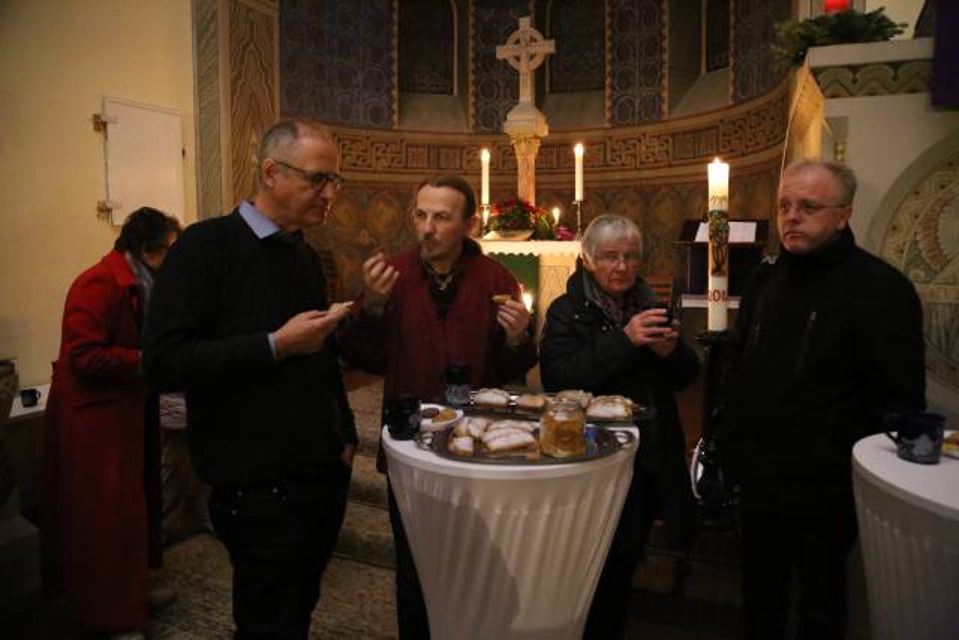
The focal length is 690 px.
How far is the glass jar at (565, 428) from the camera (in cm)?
151.7
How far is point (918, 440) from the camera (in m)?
1.467
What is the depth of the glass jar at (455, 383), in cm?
191.5
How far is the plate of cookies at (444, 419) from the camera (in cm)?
178.7
